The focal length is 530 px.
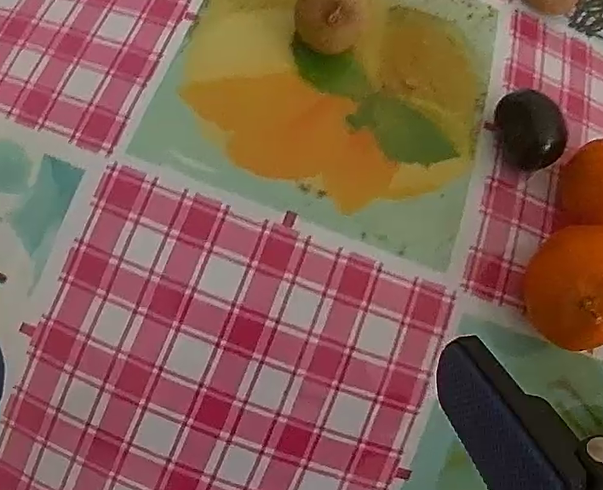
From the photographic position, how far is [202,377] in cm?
15.2

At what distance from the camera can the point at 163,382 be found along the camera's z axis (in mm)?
150

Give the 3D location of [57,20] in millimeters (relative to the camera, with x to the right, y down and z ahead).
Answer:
(-90, -83, 167)

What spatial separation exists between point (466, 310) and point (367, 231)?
0.04 metres

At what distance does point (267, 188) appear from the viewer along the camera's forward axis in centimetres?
16.6

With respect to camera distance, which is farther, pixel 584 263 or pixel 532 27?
pixel 532 27

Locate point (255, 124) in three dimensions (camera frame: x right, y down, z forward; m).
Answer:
(-0.015, -0.040, 0.169)

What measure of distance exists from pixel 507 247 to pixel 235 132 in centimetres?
10.2

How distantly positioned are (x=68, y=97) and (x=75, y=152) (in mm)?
21

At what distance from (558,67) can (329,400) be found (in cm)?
15.8

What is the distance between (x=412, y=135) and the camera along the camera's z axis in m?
0.18

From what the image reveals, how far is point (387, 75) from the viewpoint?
0.18 m

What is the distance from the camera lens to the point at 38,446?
0.14 m

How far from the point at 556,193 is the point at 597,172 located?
0.03m

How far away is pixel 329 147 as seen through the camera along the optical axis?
171 mm

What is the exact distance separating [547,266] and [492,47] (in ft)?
0.30

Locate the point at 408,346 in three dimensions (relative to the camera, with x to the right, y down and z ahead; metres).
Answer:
(0.034, 0.032, 0.163)

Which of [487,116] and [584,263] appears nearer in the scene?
[584,263]

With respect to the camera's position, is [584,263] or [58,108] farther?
[58,108]

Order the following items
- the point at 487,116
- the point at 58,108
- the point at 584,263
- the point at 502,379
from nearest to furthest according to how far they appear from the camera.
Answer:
the point at 502,379, the point at 584,263, the point at 58,108, the point at 487,116

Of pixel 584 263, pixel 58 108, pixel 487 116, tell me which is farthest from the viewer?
pixel 487 116

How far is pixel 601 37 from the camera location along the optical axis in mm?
198

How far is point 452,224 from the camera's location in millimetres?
172
